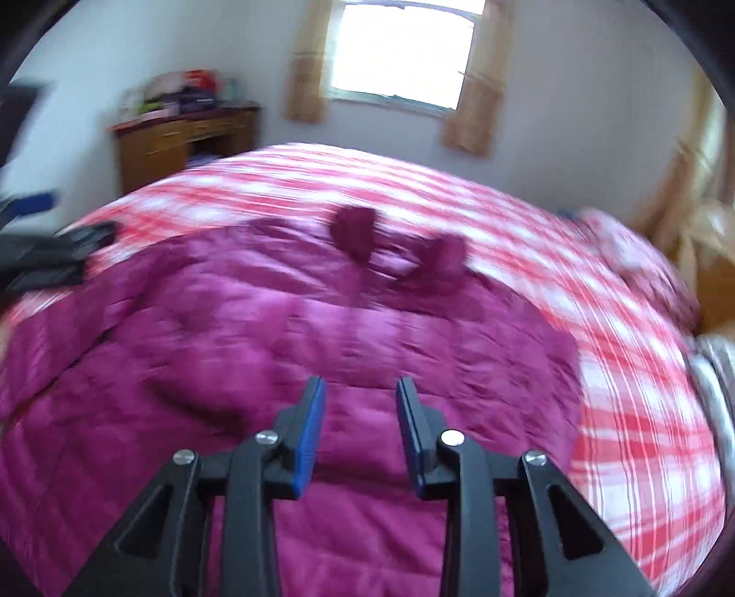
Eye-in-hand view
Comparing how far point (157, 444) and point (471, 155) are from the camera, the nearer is point (157, 444).
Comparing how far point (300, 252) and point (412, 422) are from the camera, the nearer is point (412, 422).
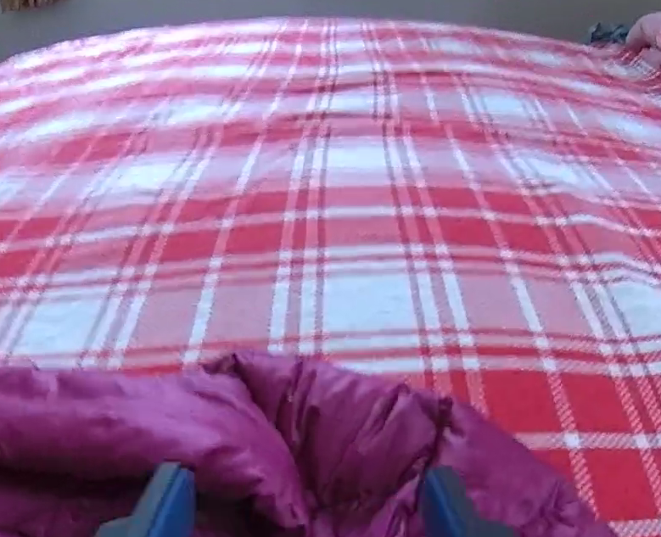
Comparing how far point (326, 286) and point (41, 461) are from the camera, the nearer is point (41, 461).
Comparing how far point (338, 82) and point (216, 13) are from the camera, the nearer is point (338, 82).
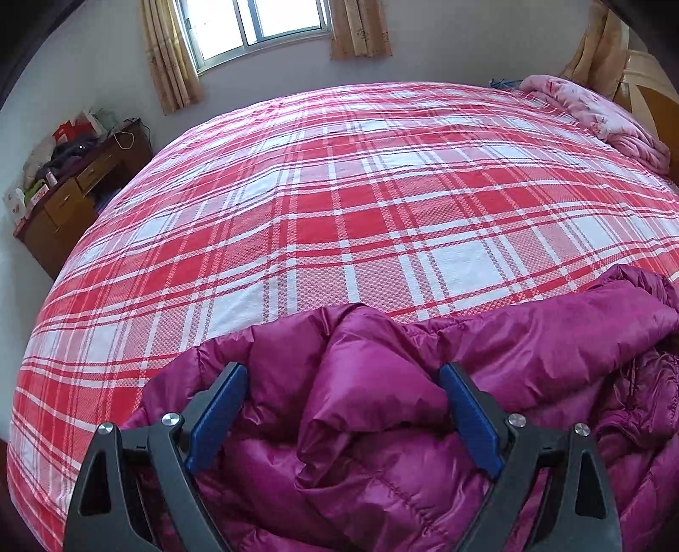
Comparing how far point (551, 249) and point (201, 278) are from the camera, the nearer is point (551, 249).
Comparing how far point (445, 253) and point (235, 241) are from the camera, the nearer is point (445, 253).
